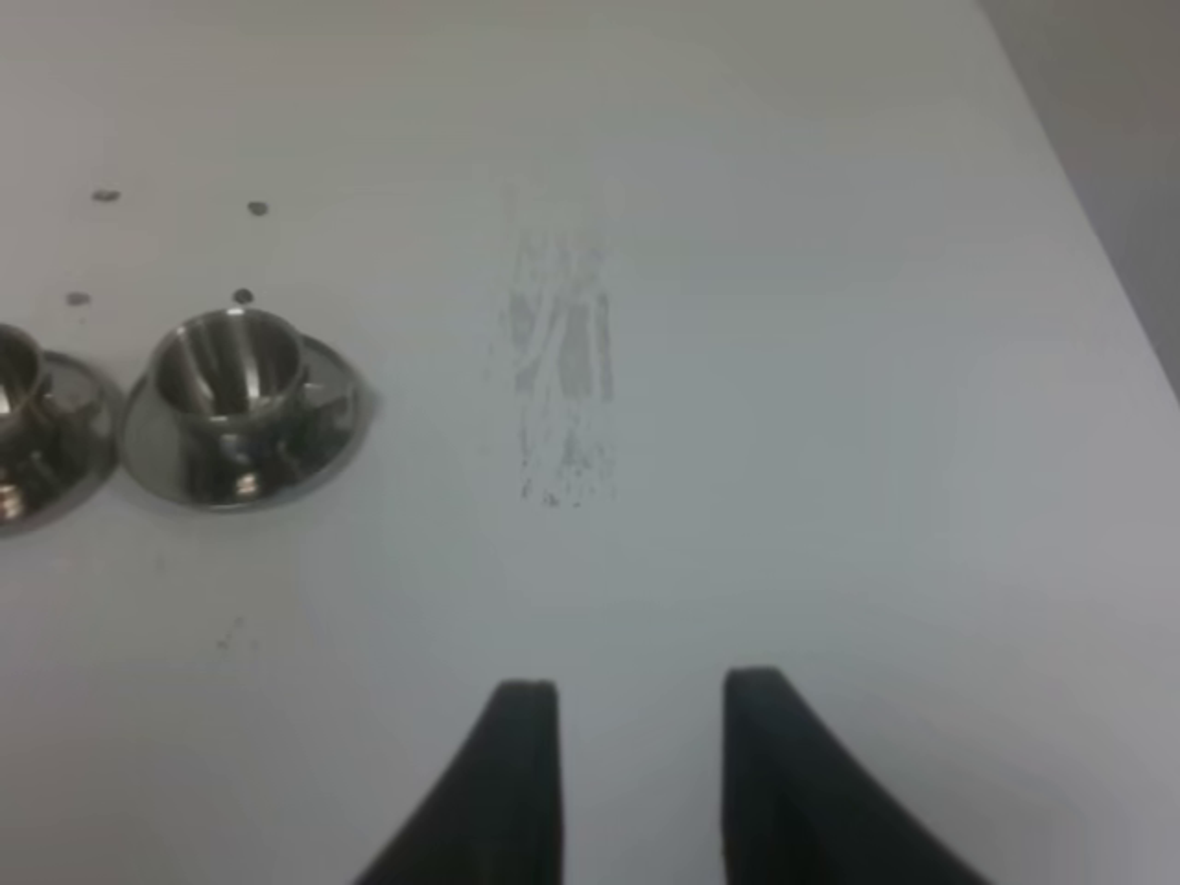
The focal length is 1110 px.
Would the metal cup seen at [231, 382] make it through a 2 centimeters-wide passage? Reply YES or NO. NO
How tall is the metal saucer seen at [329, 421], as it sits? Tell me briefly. The metal saucer seen at [329, 421] stands 2.0 centimeters high.
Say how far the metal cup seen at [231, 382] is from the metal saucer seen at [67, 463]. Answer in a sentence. From the metal cup seen at [231, 382] to the metal saucer seen at [67, 463] it is 6.8 centimeters.
